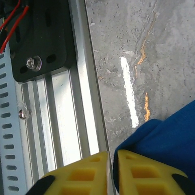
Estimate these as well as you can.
aim check on the black mounting plate @ column 41, row 40, tolerance 4cm
(Y/N) Answer: N
Tell me whether the jaws would still fall short of the black mounting plate @ column 41, row 40 once pushed 4cm along their axis. (Y/N) Answer: Y
